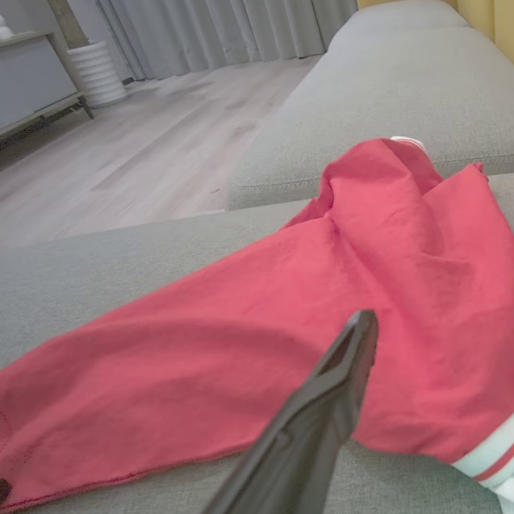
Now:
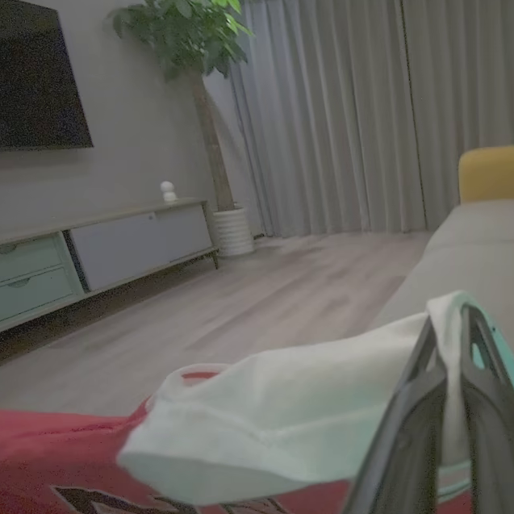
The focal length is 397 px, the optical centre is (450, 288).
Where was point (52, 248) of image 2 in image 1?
out of view
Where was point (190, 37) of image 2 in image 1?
out of view
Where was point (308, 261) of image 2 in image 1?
[198, 97]
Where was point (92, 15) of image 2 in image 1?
out of view
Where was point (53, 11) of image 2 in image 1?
out of view
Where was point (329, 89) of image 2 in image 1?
out of view
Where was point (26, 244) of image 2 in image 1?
out of view
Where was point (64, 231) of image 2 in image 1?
out of view
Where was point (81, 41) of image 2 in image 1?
out of view
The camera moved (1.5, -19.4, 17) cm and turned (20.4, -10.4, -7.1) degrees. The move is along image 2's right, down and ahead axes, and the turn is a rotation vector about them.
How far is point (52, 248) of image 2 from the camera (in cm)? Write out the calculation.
Same point in image 1: out of view, so can't triangulate
Estimated depth ~ 174.5 cm
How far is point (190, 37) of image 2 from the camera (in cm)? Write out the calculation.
Same point in image 1: out of view, so can't triangulate
Estimated depth ~ 257.6 cm
